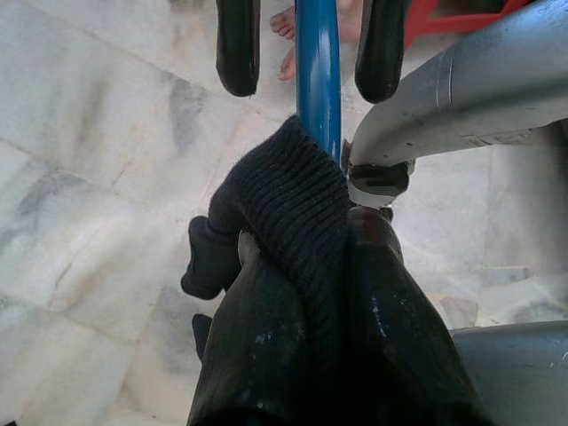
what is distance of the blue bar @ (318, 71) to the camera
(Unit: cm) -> Looks like 10.6 cm.
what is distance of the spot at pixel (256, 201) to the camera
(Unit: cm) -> Looks like 7.2 cm.
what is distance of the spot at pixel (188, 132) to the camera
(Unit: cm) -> Looks like 81.9 cm.
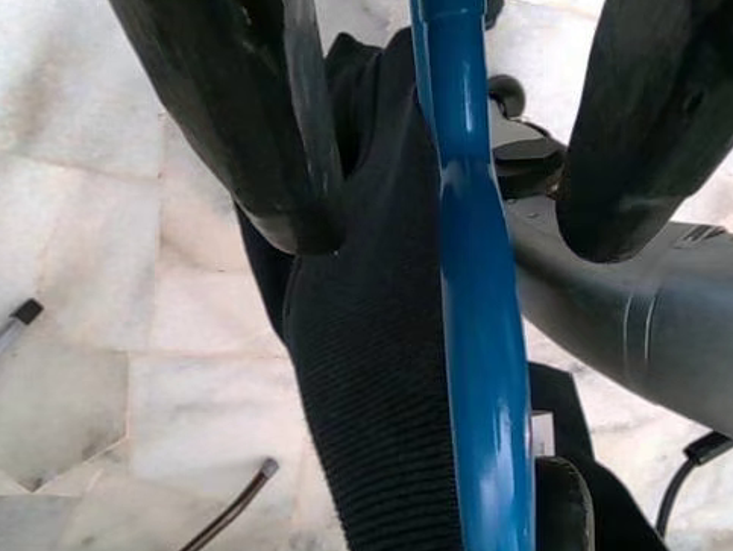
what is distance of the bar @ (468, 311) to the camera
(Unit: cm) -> Looks like 9.2 cm.
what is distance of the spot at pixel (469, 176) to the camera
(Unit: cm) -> Looks like 10.7 cm.
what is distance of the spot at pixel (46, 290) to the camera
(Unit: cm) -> Looks like 82.5 cm.
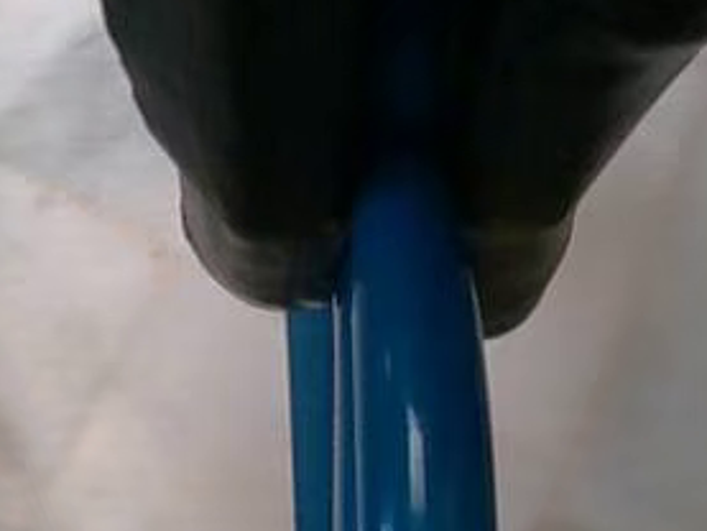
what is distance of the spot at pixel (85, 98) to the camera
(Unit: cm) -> Looks like 62.5 cm.
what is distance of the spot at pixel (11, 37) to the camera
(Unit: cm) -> Looks like 62.8 cm.
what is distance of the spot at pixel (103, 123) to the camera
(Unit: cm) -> Looks like 62.4 cm.
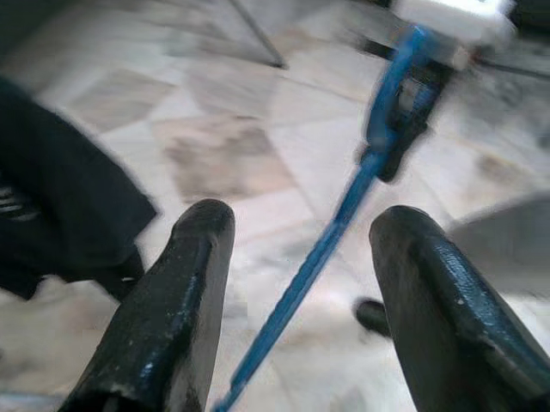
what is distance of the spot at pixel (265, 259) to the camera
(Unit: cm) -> Looks like 87.7 cm.
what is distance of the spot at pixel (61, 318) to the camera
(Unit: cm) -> Looks like 86.0 cm.
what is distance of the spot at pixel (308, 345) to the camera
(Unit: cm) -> Looks like 77.9 cm.
